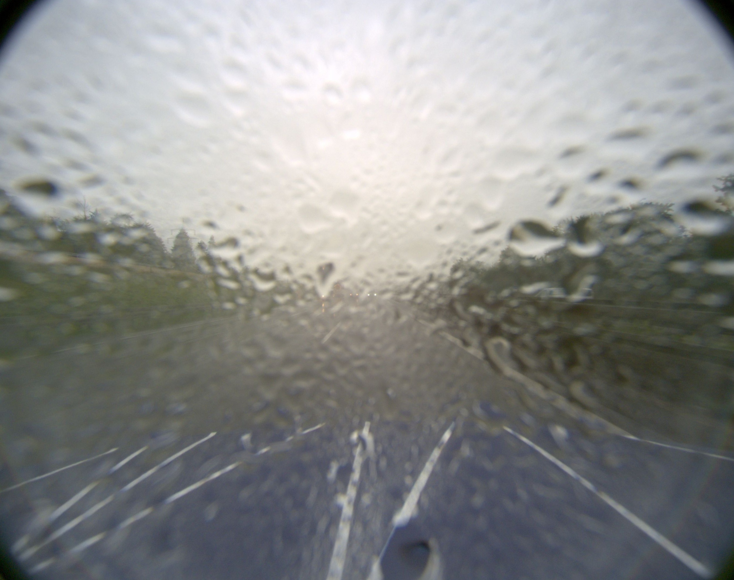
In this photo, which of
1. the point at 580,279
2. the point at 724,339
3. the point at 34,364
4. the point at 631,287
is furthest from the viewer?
the point at 580,279

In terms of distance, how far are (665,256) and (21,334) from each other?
44255 mm

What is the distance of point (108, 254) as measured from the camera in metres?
78.7

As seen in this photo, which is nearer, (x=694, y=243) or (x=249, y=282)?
(x=694, y=243)

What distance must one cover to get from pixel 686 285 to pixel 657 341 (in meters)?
28.4

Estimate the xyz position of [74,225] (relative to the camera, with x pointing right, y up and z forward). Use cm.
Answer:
(-8085, 1837, 7087)

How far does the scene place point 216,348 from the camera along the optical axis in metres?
7.72

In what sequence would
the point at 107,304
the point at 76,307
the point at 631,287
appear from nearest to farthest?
the point at 76,307, the point at 107,304, the point at 631,287

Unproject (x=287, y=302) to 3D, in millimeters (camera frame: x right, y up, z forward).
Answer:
(-11502, -1356, 36640)

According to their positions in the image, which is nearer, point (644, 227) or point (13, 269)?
point (13, 269)

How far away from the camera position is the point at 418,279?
9.76 feet

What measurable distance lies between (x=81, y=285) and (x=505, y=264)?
2409 inches

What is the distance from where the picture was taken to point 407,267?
3.07 m

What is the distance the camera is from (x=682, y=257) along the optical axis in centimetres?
2365

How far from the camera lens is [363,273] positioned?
9.51ft

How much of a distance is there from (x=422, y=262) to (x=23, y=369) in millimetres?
9226

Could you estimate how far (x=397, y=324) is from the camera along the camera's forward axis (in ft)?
34.5

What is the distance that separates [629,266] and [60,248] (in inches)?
4641

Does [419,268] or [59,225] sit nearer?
[419,268]

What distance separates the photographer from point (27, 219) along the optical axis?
69.6 meters

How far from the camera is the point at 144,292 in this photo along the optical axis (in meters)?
19.5

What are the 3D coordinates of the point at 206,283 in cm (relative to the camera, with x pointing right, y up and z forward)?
(-1866, 102, 2970)

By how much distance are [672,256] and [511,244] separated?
32.1m
